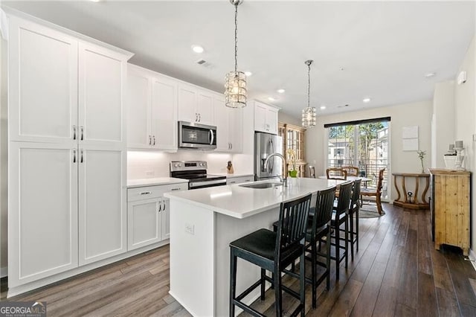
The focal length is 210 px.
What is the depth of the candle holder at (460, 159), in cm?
297.9
